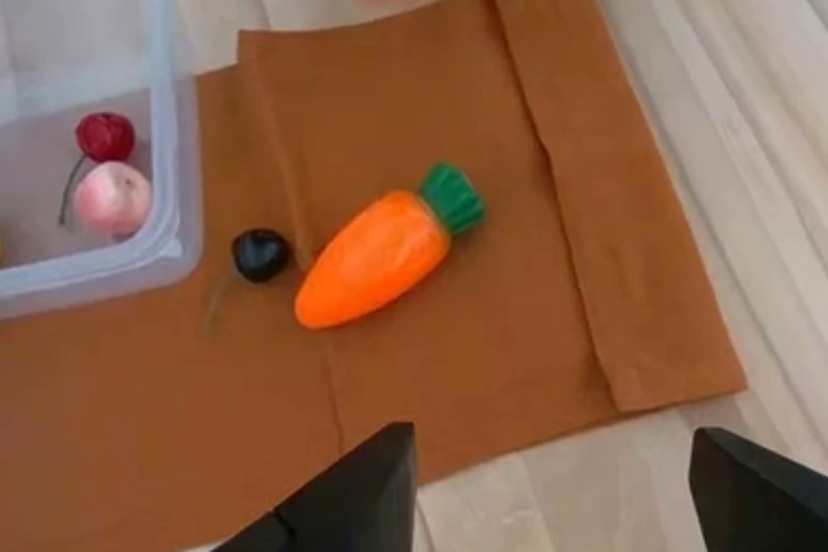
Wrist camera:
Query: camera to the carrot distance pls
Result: 11.6 inches.
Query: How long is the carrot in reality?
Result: 3.7 inches.
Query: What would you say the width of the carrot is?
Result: 1.5 inches.
